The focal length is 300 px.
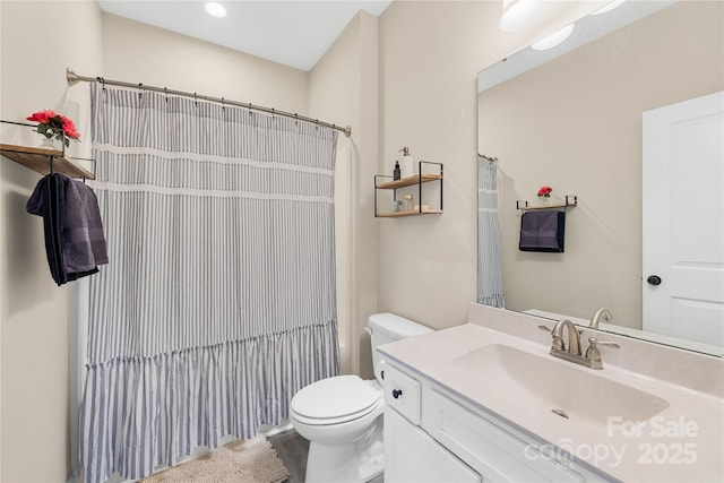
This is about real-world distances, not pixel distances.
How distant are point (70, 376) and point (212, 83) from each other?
2.12 meters

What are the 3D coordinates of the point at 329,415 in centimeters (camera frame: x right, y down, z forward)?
(-15, 80, 138)

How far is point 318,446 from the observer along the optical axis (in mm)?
1473

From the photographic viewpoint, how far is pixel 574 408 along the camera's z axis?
94 centimetres

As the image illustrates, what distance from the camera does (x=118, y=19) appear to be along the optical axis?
2.03 metres

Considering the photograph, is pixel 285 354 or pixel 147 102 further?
pixel 285 354

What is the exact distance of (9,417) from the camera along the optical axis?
0.93 metres

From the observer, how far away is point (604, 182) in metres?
1.03

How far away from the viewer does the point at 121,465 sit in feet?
4.96

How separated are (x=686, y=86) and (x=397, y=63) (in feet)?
4.84

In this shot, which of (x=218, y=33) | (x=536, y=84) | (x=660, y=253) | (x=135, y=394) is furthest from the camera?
(x=218, y=33)

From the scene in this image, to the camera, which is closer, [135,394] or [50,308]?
[50,308]

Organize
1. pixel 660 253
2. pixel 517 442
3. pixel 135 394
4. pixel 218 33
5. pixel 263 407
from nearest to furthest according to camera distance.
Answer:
pixel 517 442
pixel 660 253
pixel 135 394
pixel 263 407
pixel 218 33

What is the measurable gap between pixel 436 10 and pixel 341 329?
217 centimetres

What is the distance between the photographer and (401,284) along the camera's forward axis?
197 cm

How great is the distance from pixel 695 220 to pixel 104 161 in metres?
2.32

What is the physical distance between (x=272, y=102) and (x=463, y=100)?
1.75m

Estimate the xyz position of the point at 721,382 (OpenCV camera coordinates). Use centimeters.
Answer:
(95, 37, 79)

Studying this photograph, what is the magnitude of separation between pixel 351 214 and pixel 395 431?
1.43m

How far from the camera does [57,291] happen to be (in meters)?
1.34

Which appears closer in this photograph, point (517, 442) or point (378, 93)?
point (517, 442)

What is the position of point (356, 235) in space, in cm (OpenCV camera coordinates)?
(-4, -4, 213)

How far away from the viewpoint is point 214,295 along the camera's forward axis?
171 centimetres
